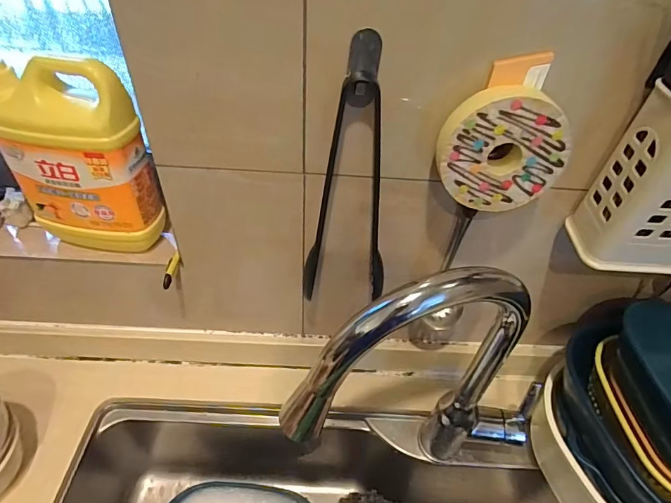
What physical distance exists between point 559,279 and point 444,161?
267 mm

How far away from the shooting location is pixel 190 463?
74.4cm

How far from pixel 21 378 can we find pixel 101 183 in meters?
0.370

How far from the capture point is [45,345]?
626 mm

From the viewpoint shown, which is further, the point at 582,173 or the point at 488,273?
the point at 582,173

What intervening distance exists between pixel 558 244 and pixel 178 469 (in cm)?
70.0

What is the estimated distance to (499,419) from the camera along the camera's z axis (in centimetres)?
53.7

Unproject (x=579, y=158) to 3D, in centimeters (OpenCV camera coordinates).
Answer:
(23.5, -9.0, 40.6)

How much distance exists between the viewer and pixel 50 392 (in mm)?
604

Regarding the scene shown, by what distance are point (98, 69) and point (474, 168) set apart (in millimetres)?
352

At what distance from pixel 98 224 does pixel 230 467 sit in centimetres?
49.5

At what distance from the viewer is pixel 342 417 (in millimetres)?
623

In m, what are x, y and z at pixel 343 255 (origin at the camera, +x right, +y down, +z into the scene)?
(0.010, 0.005, 0.502)

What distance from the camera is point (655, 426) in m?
0.434

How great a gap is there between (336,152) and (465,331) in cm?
34.6

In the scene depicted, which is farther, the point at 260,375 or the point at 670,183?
the point at 260,375

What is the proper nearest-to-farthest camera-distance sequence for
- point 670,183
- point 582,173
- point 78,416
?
point 670,183
point 582,173
point 78,416

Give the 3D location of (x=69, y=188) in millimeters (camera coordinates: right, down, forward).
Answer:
(-285, -68, 452)

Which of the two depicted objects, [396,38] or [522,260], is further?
[522,260]

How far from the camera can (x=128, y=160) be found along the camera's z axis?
440mm

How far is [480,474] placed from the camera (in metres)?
0.697

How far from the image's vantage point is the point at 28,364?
0.622 metres

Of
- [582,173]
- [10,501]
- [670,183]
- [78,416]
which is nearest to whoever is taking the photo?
[670,183]
